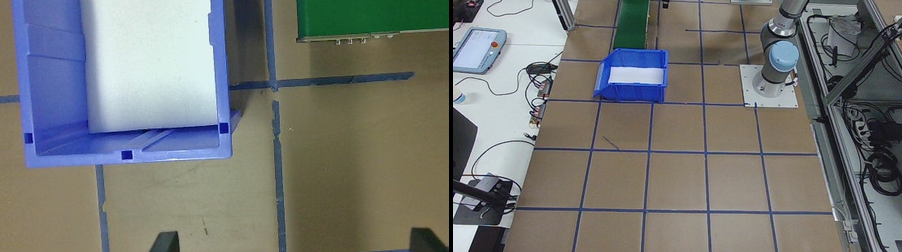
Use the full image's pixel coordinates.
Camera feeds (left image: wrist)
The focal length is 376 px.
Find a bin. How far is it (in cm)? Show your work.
Location: (224, 71)
Edges: (16, 40), (224, 27)
Apparent span = sqrt((224 - 16)^2 + (40 - 27)^2) = 208 px
Actual span ≈ 19.9 cm
Depth = focal length * actual span / apparent span = 376 * 19.9 / 208 = 36.0 cm
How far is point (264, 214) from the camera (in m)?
0.504
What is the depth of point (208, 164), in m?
0.501
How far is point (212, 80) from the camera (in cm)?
45.6
